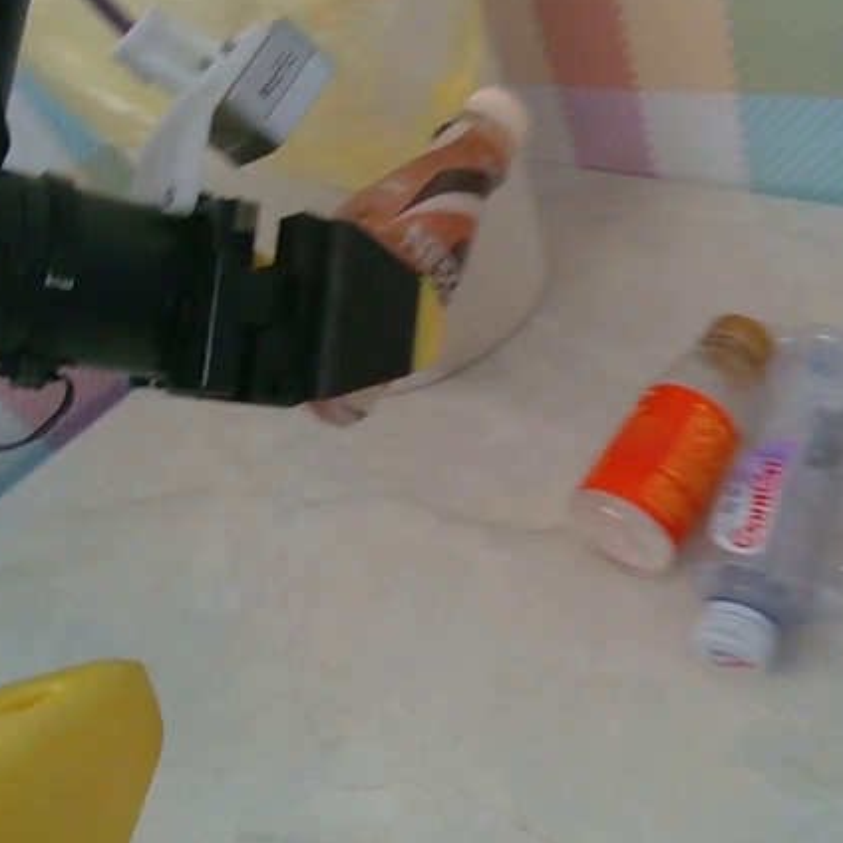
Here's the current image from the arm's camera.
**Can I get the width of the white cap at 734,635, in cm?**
3.3

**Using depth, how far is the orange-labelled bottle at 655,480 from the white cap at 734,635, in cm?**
7.9

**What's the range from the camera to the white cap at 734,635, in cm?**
31.4

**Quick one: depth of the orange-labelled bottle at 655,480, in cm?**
36.2

